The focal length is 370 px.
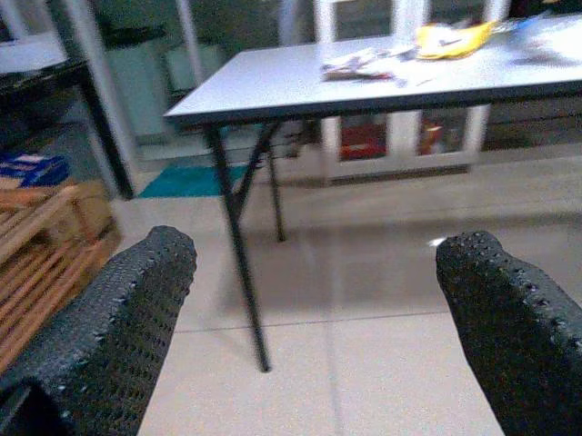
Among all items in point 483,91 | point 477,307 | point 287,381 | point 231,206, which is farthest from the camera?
point 287,381

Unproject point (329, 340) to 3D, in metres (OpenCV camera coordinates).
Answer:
(0.112, 0.366, 1.033)

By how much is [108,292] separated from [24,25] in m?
1.647

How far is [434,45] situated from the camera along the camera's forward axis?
0.749m

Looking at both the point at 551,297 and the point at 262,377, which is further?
the point at 262,377

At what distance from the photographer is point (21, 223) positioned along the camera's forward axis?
880 millimetres

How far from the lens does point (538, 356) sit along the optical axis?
0.209ft

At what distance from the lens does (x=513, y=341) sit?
0.071 metres

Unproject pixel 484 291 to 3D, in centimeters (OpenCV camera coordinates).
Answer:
(4.2, 1.8, 8.0)

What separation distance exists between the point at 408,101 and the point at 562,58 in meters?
0.278

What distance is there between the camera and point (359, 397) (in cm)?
88.9

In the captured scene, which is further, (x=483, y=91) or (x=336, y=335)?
(x=336, y=335)

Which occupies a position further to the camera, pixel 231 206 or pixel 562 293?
pixel 231 206

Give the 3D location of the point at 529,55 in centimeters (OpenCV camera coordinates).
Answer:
(41.7, -26.8, 64.1)

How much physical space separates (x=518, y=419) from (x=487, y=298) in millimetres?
23

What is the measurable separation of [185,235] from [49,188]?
1090mm

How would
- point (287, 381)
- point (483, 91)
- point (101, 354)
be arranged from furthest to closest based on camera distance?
point (287, 381) → point (483, 91) → point (101, 354)

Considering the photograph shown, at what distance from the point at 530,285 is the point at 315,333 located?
3.421 ft

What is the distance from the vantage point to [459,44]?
0.748m

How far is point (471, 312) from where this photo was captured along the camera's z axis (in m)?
0.084

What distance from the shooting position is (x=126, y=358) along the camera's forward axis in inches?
2.58

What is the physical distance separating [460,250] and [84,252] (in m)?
1.166

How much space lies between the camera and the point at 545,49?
2.020 ft
